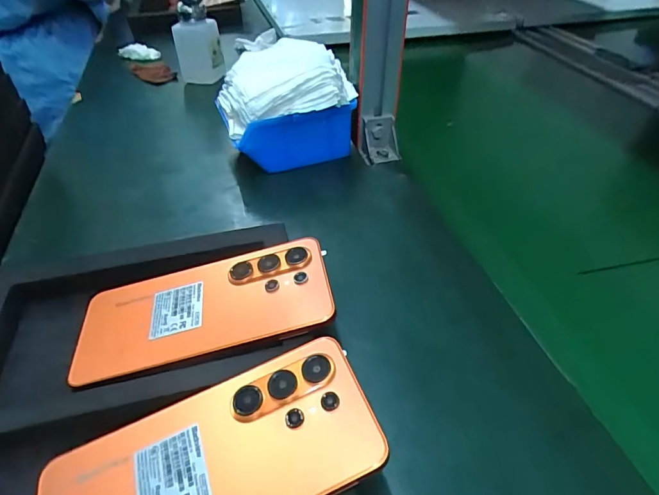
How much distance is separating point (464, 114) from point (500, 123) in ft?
0.39

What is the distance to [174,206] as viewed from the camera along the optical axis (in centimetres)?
42.3

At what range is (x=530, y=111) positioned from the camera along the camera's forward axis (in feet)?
3.65

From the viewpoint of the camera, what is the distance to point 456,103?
1.07 m

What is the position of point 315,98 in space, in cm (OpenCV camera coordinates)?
(-1.3, -14.3, 41.5)

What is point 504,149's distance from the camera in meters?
1.23

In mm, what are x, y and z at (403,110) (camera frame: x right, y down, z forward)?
(182, -337, 1063)

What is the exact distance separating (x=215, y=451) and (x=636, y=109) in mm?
1264

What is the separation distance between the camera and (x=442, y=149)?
120.1 centimetres

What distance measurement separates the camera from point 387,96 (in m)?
0.46

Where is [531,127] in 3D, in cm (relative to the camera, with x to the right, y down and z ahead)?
(54.4, -32.3, 115.9)

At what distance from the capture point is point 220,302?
0.29m

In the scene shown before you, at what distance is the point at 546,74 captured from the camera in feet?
3.31

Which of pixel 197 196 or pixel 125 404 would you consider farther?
pixel 197 196

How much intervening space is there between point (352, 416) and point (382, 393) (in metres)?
0.06

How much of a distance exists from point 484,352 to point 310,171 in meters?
0.27

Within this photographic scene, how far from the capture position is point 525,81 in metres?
1.03

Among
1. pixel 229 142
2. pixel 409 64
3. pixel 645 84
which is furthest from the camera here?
pixel 409 64

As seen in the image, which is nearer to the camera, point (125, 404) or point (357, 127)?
point (125, 404)

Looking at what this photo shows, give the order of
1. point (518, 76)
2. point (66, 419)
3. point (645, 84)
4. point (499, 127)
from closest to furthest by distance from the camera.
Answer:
point (66, 419), point (645, 84), point (518, 76), point (499, 127)

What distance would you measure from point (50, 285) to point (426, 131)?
100.4 centimetres

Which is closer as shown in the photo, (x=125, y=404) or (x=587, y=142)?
(x=125, y=404)

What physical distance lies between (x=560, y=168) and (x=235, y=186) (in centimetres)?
111.9
